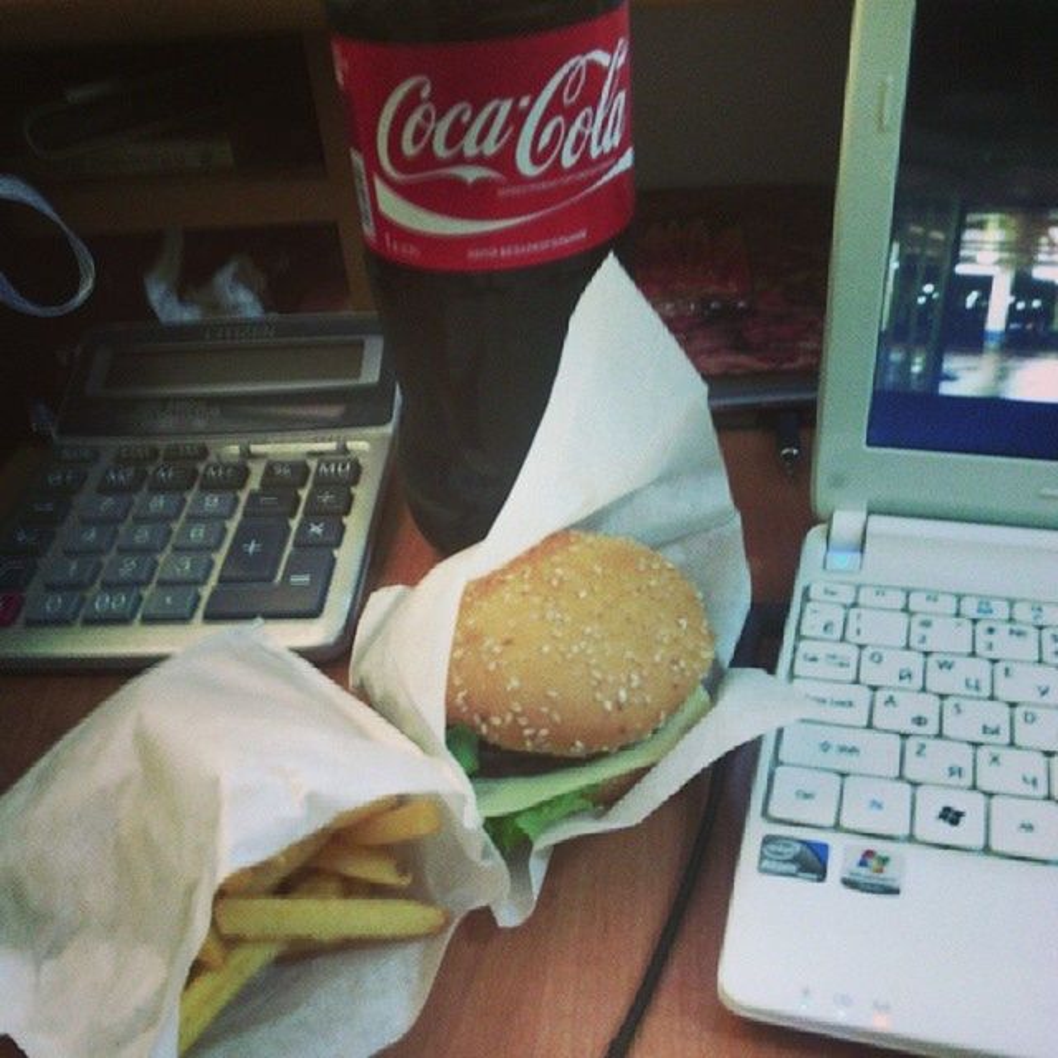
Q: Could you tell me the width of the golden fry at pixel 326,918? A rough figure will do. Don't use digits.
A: One centimetre
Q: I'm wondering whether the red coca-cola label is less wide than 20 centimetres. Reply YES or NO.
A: YES
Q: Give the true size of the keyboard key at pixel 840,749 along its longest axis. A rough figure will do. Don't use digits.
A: Three centimetres
